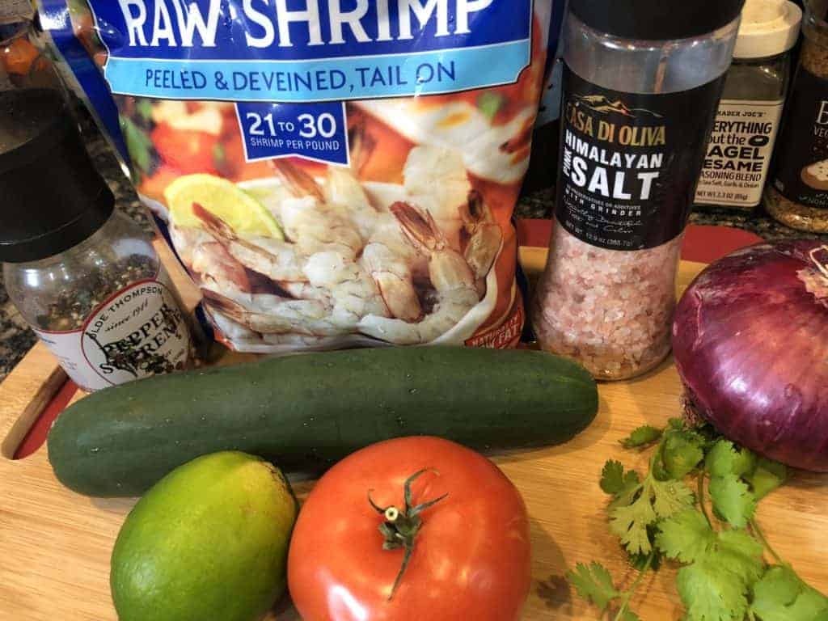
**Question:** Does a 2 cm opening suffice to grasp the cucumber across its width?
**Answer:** No

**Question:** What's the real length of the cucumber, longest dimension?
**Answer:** Approximately 20.5 cm

